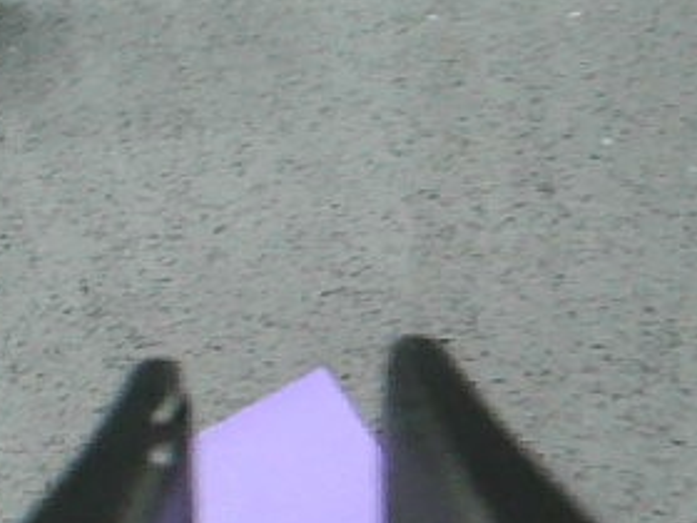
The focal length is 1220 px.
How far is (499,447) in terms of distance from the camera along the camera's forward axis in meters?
0.10

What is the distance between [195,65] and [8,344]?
148mm

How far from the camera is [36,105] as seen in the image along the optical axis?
503 mm

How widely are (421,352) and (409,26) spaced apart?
0.41 metres

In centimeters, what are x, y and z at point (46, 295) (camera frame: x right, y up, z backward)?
(-10.9, -1.2, -44.0)

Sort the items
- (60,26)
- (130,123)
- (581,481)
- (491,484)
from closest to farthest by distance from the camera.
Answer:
(491,484) < (581,481) < (130,123) < (60,26)

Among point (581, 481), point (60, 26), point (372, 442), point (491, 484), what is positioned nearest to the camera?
point (491, 484)

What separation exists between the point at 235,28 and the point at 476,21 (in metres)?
0.10

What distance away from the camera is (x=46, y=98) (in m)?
0.50

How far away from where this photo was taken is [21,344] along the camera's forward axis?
42.8 cm

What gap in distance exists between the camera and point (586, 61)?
49.2 cm

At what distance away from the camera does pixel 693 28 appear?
0.50 metres

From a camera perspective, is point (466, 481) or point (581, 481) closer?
point (466, 481)

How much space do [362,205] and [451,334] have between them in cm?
6.5

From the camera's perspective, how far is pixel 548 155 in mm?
462

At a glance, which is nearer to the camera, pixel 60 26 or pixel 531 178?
pixel 531 178

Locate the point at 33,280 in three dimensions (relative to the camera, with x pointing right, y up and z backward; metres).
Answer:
(-0.115, -0.007, -0.445)

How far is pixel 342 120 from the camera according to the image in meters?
0.48

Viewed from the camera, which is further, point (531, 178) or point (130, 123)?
point (130, 123)

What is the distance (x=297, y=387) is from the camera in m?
0.34

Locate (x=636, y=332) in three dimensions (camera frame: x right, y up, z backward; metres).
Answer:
(0.093, -0.022, -0.412)

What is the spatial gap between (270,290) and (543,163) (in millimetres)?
113

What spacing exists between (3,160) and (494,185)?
0.19 m
